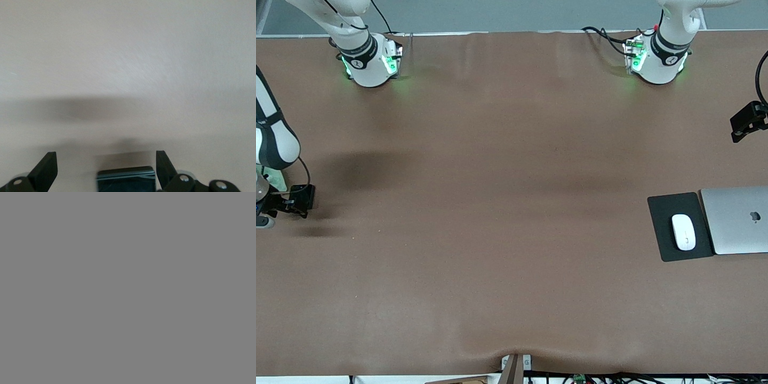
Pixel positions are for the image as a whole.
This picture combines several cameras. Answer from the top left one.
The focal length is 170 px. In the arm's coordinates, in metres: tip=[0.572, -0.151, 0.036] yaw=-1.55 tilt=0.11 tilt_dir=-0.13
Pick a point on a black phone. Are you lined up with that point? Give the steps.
Black phone: at (126, 182)
Where the gripper would land: (107, 142)
Error right in the picture ~ 0.021 m
Error up in the picture ~ -0.041 m
Picture right, in the arm's axes = (cos(yaw), sin(yaw)) = (cos(-1.55), sin(-1.55)) = (0.021, -1.000)
Picture up, in the arm's axes = (-sin(yaw), cos(yaw)) = (1.000, 0.021)
Move = error right * picture right + error up * picture up = 0.021 * (0.021, -1.000) + (-0.041) * (1.000, 0.021) = (-0.041, -0.022) m
New position = tip + move = (0.572, -0.151) + (-0.041, -0.022) = (0.531, -0.173) m
Length of the move = sqrt((-0.041)**2 + (-0.022)**2) = 0.047 m
Lined up (within 0.02 m)? 0.047 >= 0.02, so no
